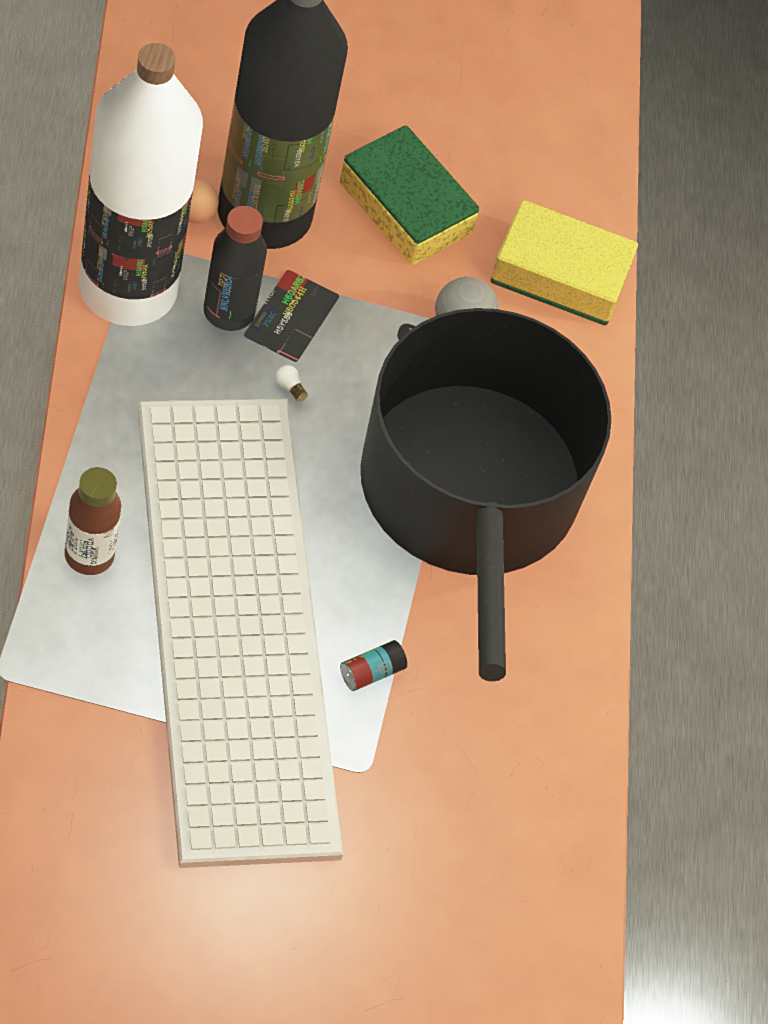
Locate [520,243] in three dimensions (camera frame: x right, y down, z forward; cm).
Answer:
(12.3, -24.2, 264.3)

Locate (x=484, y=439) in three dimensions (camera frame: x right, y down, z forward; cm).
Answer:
(8.8, -6.3, 256.8)

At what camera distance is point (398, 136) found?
8.818 feet

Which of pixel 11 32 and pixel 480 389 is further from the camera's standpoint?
pixel 11 32

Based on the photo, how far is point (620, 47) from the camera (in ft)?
9.305

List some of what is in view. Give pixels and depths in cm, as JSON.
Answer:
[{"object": "bottle", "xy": [236, 271], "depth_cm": 251.8}, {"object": "sponge", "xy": [563, 262], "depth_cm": 263.9}]

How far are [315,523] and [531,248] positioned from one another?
1.122ft

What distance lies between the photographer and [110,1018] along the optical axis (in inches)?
88.40

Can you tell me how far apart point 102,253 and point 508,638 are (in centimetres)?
47.7

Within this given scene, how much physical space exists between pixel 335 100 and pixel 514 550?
415 mm

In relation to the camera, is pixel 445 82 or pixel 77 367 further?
pixel 445 82

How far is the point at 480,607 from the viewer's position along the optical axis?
233.2 centimetres

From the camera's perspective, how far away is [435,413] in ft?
8.447

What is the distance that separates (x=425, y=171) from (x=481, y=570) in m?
0.477

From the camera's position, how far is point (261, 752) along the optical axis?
7.750 ft

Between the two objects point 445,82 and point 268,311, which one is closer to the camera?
point 268,311

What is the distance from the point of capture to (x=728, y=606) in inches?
132.62

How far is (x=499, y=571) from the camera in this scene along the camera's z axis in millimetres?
2356
